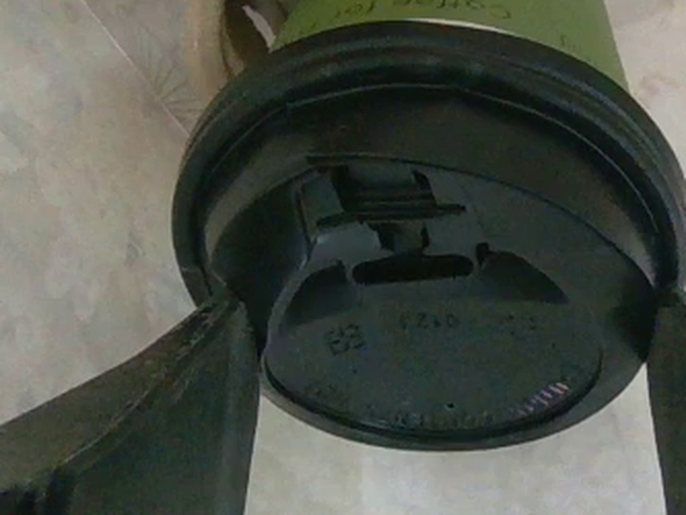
depth of point (588, 345)
Answer in inches. Tell me briefly. 5.6 inches, roughly.
Point (180, 99) closer than 14 inches to the lens? Yes
Going by depth from the camera, is point (518, 213) the nearer one relative to point (165, 130)? Yes
Estimate the true distance between point (518, 213) and point (563, 33). Answer in inches. Tell me briefly. roughly 1.3 inches
is the camera less than 2.5 inches away from point (563, 33) No
How far is it from point (165, 130) over to point (196, 141)? Answer in inches. Tell me briefly. ~5.0 inches
How much distance separates the camera from point (332, 66)? Answer in inches. Tell me briefly. 5.2 inches or so.
